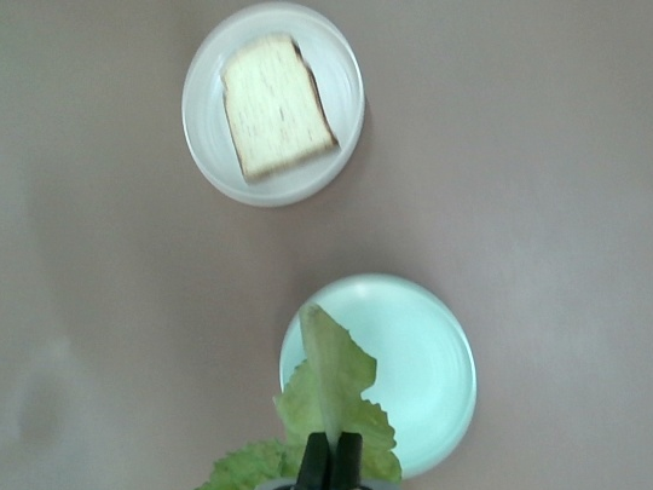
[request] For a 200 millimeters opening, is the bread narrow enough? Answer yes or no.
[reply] yes
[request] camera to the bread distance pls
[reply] 487 millimeters
